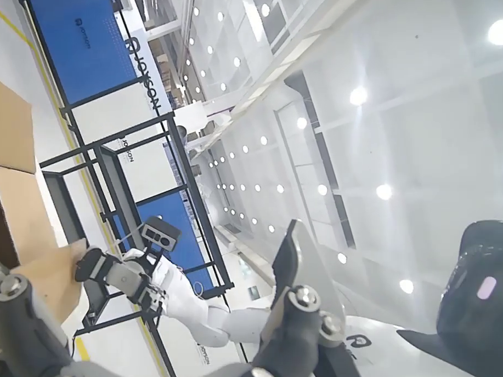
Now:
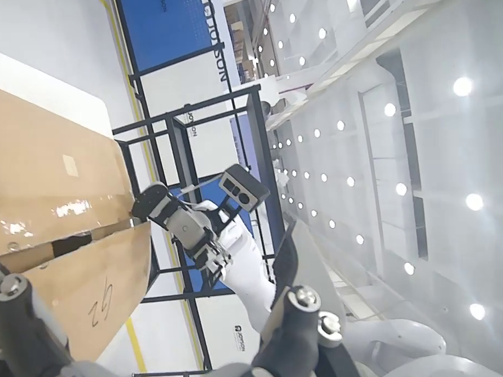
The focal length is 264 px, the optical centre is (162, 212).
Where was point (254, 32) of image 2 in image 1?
[178, 63]
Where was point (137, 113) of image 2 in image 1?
[71, 143]
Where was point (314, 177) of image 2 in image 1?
[249, 188]
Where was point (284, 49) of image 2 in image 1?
[206, 77]
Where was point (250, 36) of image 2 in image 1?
[176, 67]
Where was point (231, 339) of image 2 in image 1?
[195, 353]
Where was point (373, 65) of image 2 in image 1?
[282, 86]
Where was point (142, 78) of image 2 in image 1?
[74, 110]
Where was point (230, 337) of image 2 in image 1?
[194, 351]
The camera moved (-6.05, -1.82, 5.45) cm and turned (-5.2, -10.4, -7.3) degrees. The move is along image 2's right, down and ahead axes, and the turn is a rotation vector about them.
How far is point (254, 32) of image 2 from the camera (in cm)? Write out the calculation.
Match in image 1: (178, 63)
Lens distortion: too large to triangulate
Depth by eye ≈ 490.1 cm
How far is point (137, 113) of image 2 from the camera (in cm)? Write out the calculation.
Match in image 1: (71, 143)
Lens distortion: small
With the camera's turn undone = (71, 143) rotated by (5.2, 10.4, 7.3) degrees = (131, 112)
Shift in x = 131 − 137 = -6 px, too small to triangulate
Depth by eye ≈ 310.6 cm
